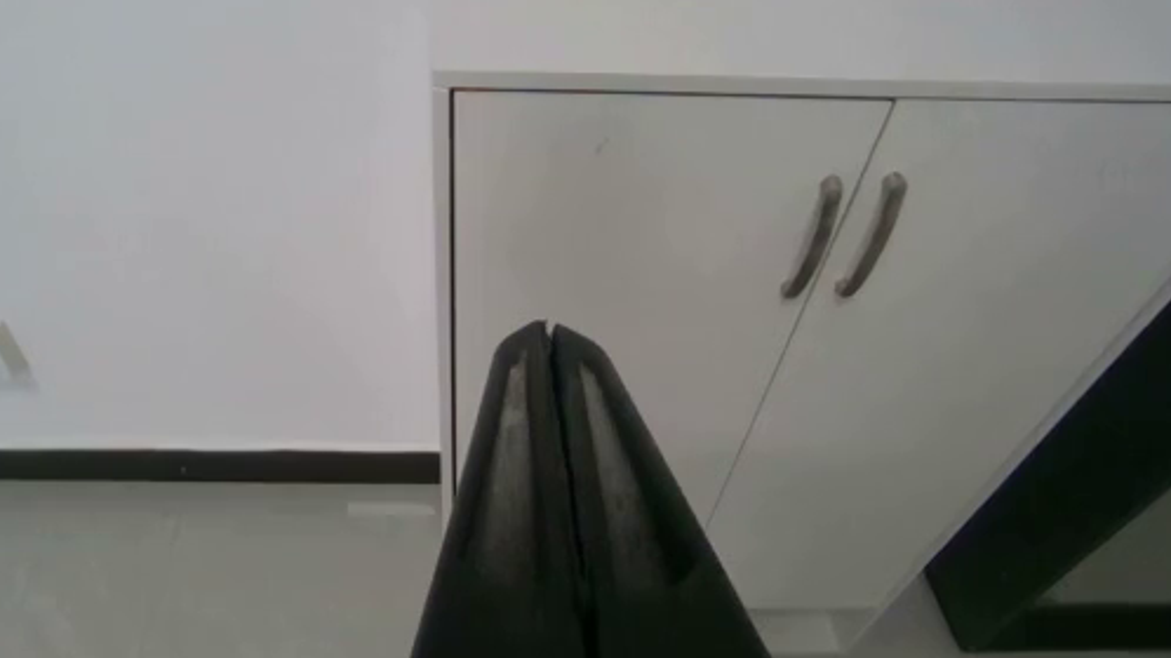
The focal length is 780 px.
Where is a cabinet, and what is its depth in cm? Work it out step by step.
Position in the image: (678, 304)
Edge pixels: (440, 299), (1167, 299)
Size in pixels = 1167 - 440 = 727 px
Real size: about 49.2 cm
Depth = focal length * real size / size in pixels = 780 * 49.2 / 727 = 52.8 cm
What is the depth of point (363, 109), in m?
0.701
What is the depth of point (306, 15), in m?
0.644
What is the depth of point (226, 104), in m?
0.699
